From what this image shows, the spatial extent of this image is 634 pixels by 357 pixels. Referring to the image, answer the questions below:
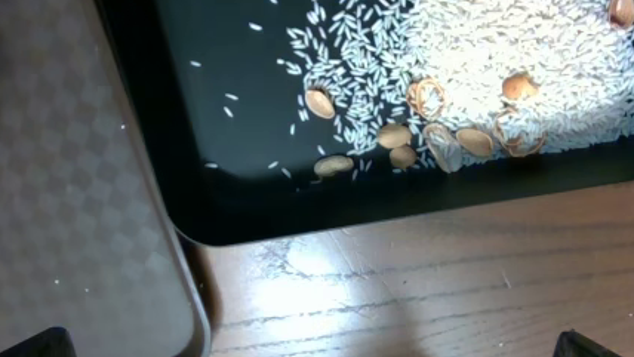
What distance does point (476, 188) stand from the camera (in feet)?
0.797

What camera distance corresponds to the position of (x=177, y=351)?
310 mm

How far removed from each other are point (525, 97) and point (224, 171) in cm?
16.3

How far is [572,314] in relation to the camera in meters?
0.283

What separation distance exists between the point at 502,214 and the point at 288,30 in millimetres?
153

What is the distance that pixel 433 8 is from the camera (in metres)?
0.237

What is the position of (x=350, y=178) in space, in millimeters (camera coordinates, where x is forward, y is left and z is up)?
(265, -18, 0)

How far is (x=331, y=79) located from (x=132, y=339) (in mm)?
212

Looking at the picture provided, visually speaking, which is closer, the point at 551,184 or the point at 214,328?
the point at 551,184

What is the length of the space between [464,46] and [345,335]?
18.1cm

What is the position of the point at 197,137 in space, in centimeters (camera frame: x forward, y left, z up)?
(26.6, 6.6, 2.3)

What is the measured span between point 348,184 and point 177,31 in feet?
0.397

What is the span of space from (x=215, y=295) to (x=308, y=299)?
59 mm

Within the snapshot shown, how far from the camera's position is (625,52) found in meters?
0.237

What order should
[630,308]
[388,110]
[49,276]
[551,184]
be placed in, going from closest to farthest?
1. [551,184]
2. [388,110]
3. [630,308]
4. [49,276]

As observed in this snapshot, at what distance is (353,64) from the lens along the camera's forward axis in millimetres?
248

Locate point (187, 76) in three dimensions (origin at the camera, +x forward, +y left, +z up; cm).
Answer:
(25.7, 6.9, 5.4)

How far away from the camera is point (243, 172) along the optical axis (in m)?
0.270

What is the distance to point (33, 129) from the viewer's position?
0.273 m

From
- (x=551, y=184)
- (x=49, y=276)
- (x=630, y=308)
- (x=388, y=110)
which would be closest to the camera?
(x=551, y=184)

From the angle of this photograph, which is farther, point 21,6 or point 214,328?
point 214,328

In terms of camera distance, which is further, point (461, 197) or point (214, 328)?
point (214, 328)

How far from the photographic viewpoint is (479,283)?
11.08 inches
